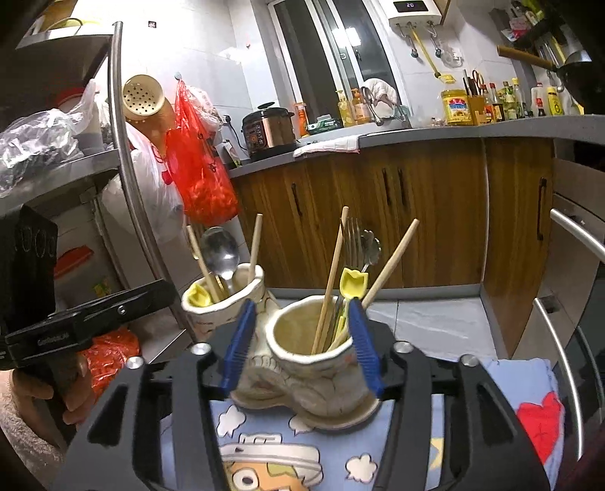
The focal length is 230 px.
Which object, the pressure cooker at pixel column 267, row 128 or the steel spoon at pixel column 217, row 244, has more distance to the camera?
The pressure cooker.

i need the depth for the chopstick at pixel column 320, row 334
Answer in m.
0.199 metres from the camera.

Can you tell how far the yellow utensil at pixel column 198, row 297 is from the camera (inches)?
8.3 inches, roughly.

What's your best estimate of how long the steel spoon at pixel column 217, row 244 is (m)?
Probably 0.058 metres.

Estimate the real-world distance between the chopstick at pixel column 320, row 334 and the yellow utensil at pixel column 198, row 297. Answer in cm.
roughly 12.2 centimetres

